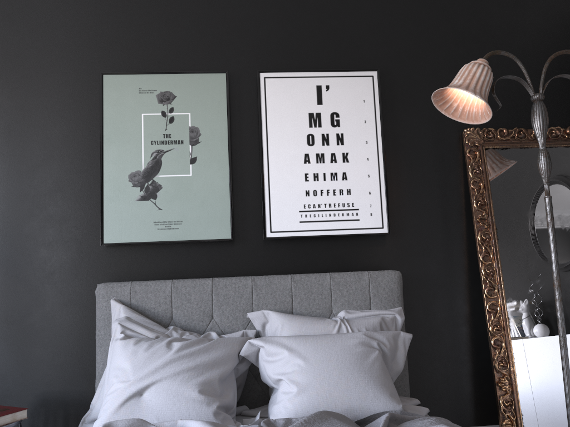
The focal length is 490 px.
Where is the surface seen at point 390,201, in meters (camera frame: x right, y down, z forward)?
(0.67, -0.14, 3.14)

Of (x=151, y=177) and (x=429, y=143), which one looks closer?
(x=151, y=177)

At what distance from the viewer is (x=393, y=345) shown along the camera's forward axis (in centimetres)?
252

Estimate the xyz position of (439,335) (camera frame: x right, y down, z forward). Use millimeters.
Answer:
(959, 698, 3065)

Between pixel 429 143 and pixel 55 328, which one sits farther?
pixel 429 143

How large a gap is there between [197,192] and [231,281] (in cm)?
59

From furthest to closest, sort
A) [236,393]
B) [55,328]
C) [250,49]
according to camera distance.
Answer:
[250,49], [55,328], [236,393]

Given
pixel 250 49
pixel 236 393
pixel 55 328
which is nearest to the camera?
pixel 236 393

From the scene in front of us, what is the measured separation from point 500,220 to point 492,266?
305 millimetres

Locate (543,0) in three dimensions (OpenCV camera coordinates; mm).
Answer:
(1772, -1527, 3383)

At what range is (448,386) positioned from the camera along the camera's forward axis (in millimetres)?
3035

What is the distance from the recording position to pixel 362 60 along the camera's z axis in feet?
10.6

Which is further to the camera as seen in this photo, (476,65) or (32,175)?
(32,175)

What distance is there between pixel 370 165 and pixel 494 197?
0.81 meters

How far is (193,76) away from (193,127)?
0.33m

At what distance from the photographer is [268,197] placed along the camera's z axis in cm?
304

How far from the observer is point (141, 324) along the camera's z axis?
2.63m

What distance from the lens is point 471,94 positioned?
2635 millimetres

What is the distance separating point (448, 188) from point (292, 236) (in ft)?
3.49

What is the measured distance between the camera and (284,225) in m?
3.03

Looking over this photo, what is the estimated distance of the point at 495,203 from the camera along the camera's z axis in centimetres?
312

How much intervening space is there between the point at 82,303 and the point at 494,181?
2658 mm

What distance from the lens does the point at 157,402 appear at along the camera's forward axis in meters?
2.15
